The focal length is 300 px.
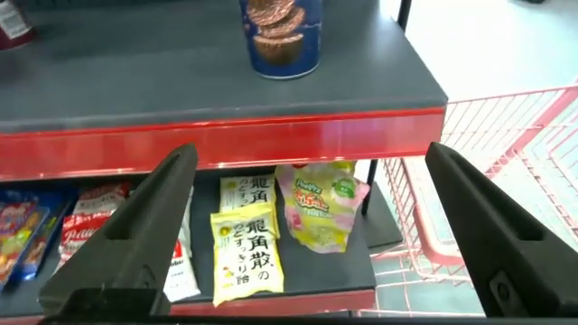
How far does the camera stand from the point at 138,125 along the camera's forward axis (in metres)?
0.275

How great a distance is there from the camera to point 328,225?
0.578 m

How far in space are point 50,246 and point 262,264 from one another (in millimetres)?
505

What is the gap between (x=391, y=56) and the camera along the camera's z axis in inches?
11.57

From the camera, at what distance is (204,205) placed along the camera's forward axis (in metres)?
0.713

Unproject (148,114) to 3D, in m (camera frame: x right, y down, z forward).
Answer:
(-0.128, -0.044, 0.272)

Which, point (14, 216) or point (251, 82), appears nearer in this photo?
point (251, 82)

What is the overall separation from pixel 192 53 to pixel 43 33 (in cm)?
22.4

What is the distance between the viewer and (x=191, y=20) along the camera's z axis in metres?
0.388

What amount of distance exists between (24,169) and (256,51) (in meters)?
0.258

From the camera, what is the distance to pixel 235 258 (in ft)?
2.009

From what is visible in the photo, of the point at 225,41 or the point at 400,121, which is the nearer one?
the point at 400,121

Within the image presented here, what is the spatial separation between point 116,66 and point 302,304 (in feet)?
1.778

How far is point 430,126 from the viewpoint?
10.33 inches

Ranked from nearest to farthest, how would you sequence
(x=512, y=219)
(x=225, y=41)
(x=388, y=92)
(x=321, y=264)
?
(x=512, y=219) → (x=388, y=92) → (x=225, y=41) → (x=321, y=264)

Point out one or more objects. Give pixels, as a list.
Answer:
- red wire cart (507,171)

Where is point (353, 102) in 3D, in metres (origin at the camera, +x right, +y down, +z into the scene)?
(0.057, -0.051, 0.253)

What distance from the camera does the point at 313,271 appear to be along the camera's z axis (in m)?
0.614
